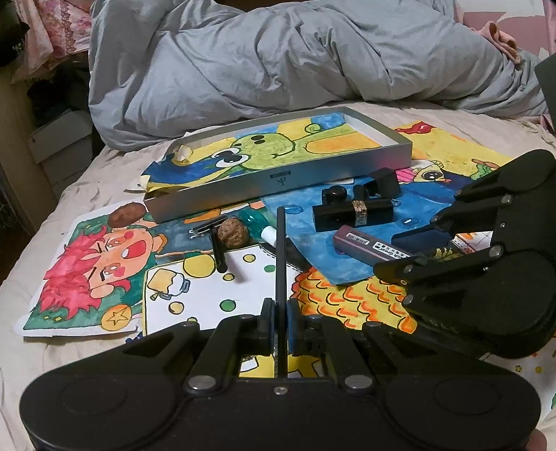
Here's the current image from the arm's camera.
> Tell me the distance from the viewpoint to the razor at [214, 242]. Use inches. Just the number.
9.4
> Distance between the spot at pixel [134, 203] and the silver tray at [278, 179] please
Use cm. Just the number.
23.1
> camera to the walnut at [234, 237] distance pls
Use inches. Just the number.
9.5
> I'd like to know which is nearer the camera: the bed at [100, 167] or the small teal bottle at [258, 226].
small teal bottle
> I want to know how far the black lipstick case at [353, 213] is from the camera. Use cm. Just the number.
24.3
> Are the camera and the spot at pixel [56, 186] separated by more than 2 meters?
Nope.
